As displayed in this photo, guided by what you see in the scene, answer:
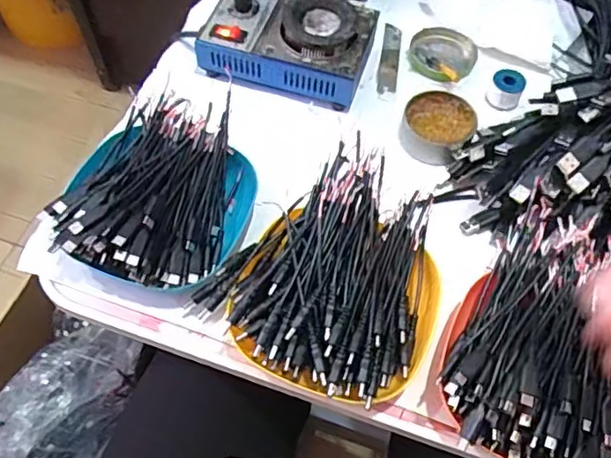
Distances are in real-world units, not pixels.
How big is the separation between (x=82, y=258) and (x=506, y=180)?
1.092 feet

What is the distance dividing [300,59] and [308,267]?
0.211 metres

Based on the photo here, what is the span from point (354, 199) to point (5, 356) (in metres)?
0.533

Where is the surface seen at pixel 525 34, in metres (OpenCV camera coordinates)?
(0.218, -0.192, 0.578)

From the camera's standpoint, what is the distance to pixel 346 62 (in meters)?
0.512

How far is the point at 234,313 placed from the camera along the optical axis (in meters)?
0.387

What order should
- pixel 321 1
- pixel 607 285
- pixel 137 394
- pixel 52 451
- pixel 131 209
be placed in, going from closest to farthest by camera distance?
1. pixel 607 285
2. pixel 131 209
3. pixel 137 394
4. pixel 321 1
5. pixel 52 451

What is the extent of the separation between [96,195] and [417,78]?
0.321m

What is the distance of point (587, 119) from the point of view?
0.464m

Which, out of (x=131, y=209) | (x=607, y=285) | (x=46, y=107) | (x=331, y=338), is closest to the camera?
(x=607, y=285)

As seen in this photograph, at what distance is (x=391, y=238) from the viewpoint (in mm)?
423

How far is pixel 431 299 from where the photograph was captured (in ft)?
1.372

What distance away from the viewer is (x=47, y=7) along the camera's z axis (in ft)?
4.101

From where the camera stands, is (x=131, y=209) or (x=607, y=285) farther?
(x=131, y=209)

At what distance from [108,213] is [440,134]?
0.291 metres

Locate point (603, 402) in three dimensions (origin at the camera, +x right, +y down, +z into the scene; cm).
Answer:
(18.8, 11.0, 36.5)

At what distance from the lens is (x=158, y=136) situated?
1.506 feet

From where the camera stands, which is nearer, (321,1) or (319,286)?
(319,286)

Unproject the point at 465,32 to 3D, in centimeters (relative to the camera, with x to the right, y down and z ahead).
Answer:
(16.3, -20.0, 59.3)

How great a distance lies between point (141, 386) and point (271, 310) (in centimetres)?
15.9

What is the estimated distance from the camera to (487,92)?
1.823ft

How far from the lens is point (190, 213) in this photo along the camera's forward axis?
0.436 metres

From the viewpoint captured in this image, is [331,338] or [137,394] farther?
[137,394]
